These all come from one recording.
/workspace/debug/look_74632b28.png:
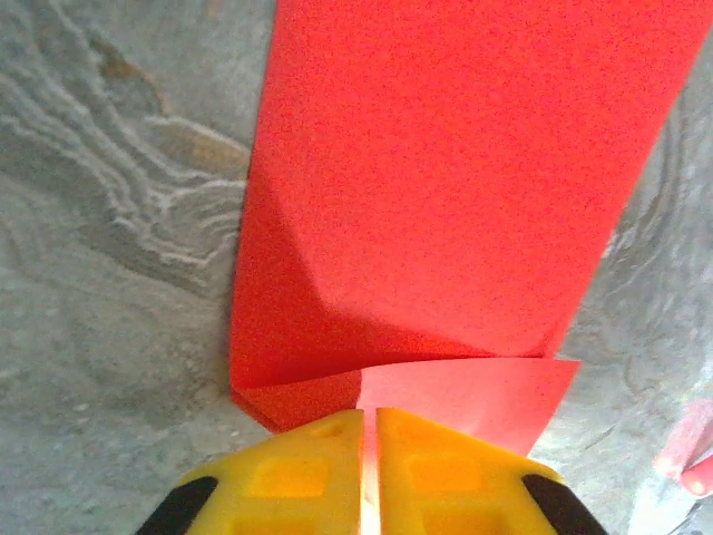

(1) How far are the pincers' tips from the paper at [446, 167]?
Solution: 57 mm
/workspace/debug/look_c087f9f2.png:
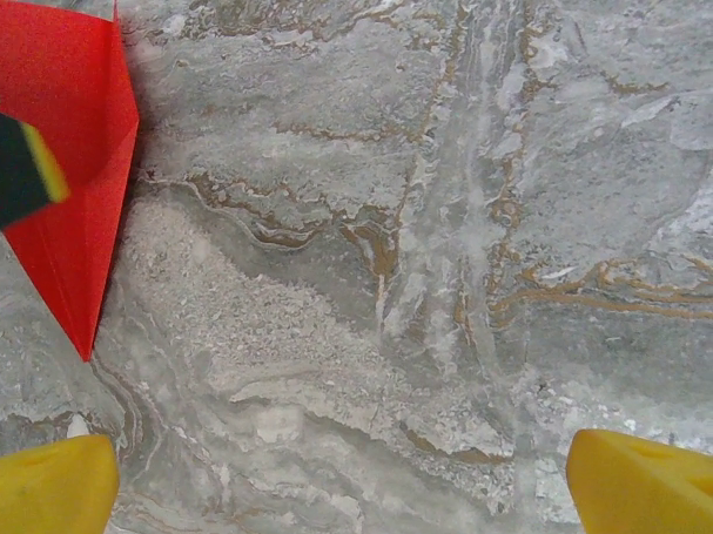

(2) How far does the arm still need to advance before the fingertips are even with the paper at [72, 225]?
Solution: 176 mm
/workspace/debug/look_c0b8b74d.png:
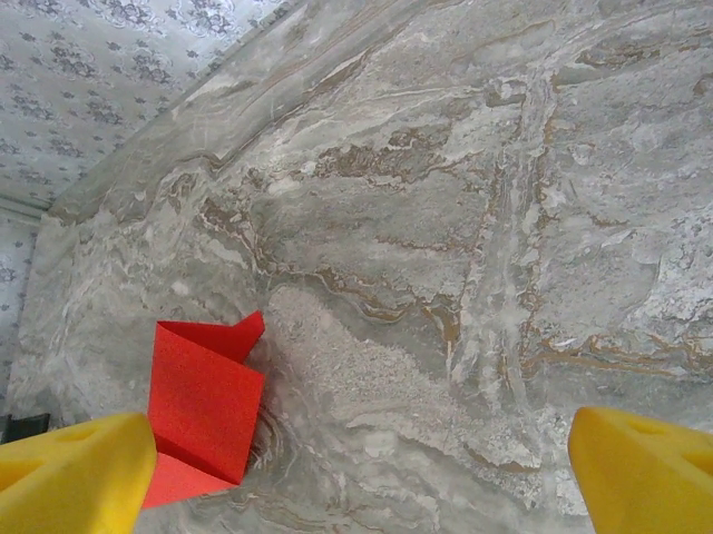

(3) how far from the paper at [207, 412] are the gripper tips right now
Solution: 239 mm
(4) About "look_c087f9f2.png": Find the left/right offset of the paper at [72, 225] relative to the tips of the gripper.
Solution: Left 149 mm
